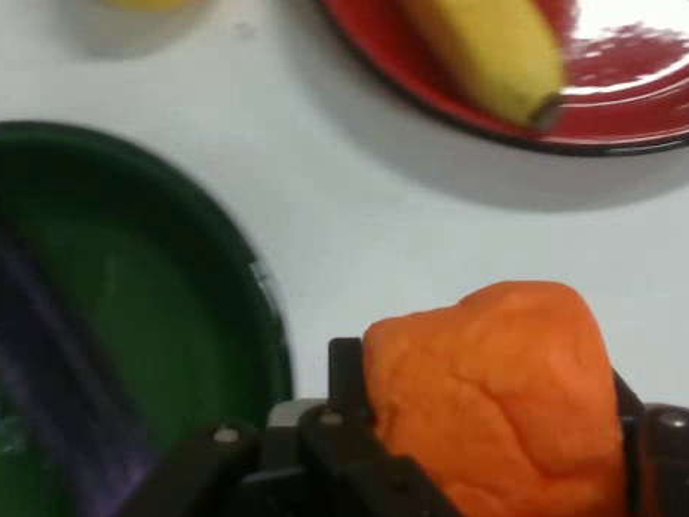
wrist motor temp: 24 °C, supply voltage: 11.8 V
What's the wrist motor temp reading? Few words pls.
24 °C

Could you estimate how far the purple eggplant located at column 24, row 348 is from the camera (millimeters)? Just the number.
325

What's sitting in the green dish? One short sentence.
A long dark purple object that looks like an eggplant is in the green dish.

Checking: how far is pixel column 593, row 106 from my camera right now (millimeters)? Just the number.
366

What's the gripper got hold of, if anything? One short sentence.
The gripper is holding a lumpy orange object.

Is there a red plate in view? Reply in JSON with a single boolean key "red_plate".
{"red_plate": true}

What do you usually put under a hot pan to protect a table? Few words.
A trivet or heatproof mat

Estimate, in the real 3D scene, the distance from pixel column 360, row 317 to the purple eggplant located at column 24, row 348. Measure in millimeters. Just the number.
128

